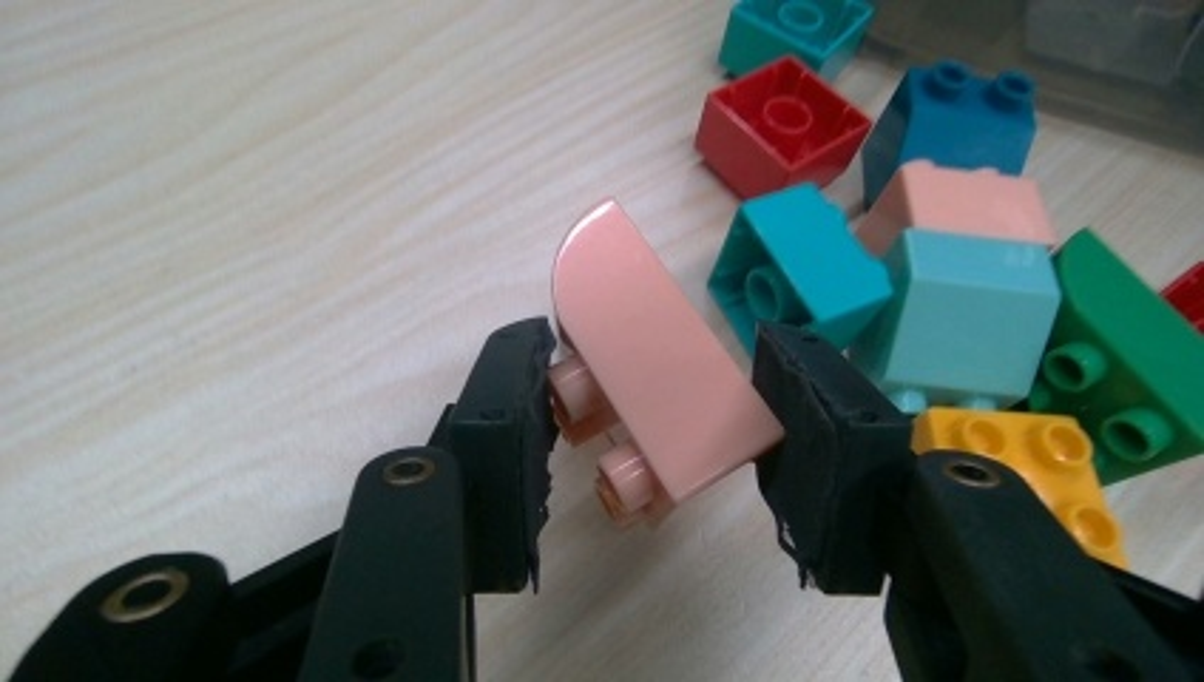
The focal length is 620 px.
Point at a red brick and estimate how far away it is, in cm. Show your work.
Pixel: (782, 129)
Opposite edges: (717, 88), (832, 180)
Span in the image = √((832 − 717)² + (180 − 88)²) = 147 px
Real span ≈ 4.0 cm
Distance = focal length × real span ÷ span in the image = 620 × 4.0 ÷ 147 = 16.9 cm
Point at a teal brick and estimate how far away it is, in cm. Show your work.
Pixel: (796, 268)
Opposite edges: (738, 210), (843, 344)
Span in the image = √((843 − 738)² + (344 − 210)²) = 170 px
Real span ≈ 3.7 cm
Distance = focal length × real span ÷ span in the image = 620 × 3.7 ÷ 170 = 13.5 cm
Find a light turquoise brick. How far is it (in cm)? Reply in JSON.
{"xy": [972, 305], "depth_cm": 12.6}
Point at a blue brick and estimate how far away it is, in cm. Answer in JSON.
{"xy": [949, 129], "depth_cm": 15.5}
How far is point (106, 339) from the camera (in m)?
0.14
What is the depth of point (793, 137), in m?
0.16
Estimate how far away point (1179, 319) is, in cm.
12.4
